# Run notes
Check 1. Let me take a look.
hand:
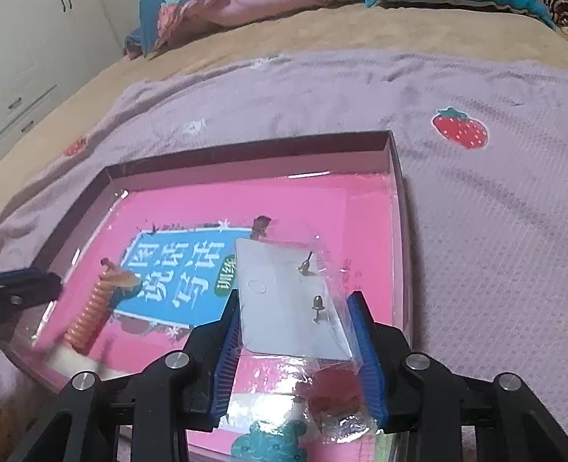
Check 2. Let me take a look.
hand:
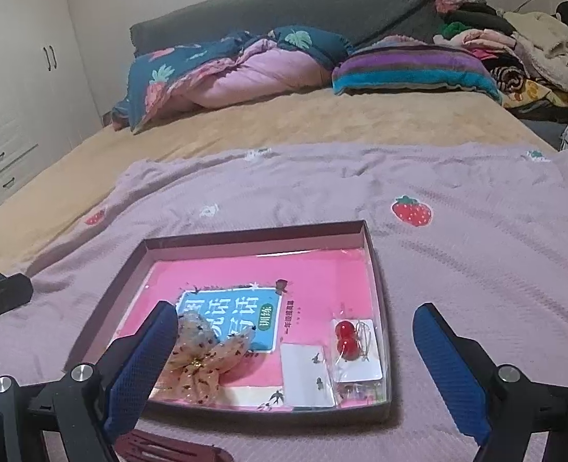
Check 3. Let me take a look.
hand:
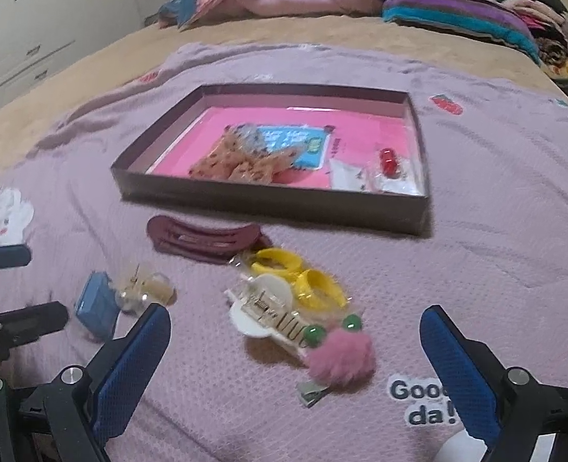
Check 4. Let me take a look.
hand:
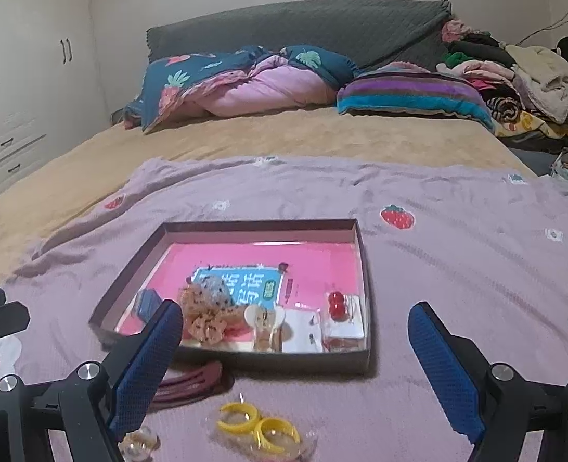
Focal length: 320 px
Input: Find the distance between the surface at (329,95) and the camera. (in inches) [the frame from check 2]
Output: 42.8
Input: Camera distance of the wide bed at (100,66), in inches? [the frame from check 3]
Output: 34.9
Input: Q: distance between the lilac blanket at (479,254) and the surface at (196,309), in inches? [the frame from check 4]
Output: 14.5
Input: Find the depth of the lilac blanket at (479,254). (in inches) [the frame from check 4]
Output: 14.9
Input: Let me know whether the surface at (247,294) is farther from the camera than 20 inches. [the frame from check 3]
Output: no
